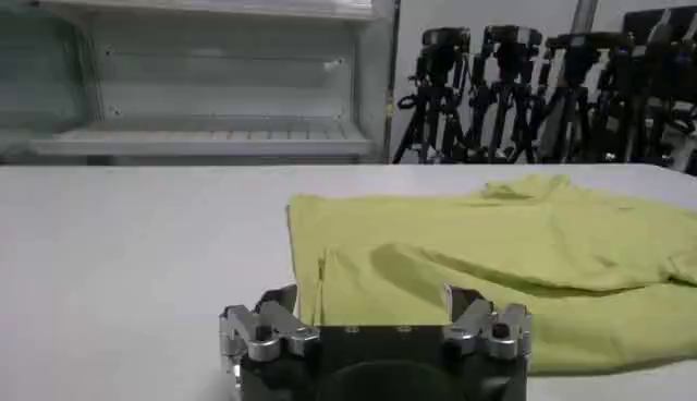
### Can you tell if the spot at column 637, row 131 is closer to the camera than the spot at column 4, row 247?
No

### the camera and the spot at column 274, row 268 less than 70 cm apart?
Yes

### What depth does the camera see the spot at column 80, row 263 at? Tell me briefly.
In camera coordinates, the spot at column 80, row 263 has a depth of 31.1 cm.

